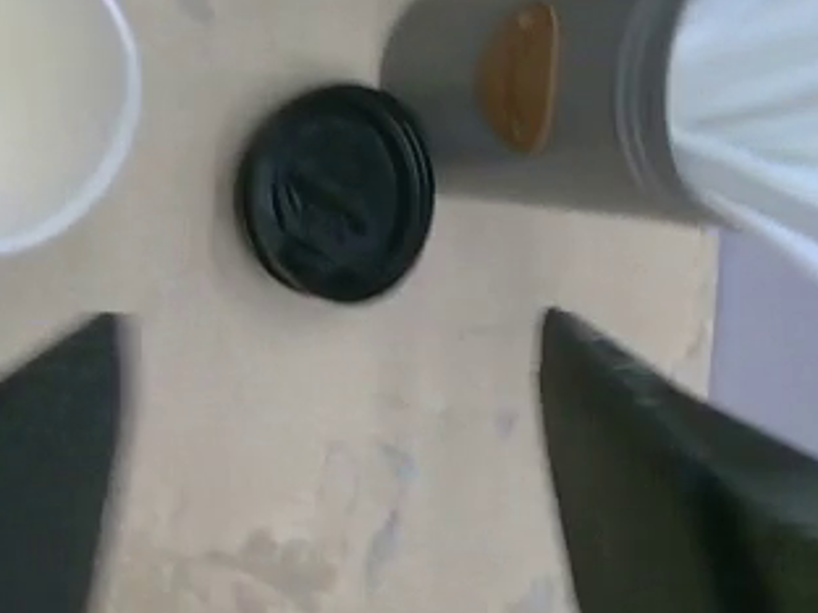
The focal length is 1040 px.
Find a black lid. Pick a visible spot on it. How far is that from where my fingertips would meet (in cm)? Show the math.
Where the fingertips would meet: pixel (330, 334), depth ≈ 14.9 cm
Black lid: pixel (334, 174), depth ≈ 44.1 cm
Forward = object depth - fingertip depth = 44.1 - 14.9 = 29.2 cm
Right of the fingertips ≈ -0.1 cm
Down from the fingertips ≈ -3.3 cm
Straight-line distance = sqrt(forward^2 + right^2 + down^2) = sqrt(29.2^2 + (-0.1)^2 + (-3.3)^2) = 29.4 cm
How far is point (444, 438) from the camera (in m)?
0.515
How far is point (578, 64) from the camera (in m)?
0.376
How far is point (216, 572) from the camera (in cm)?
44.2
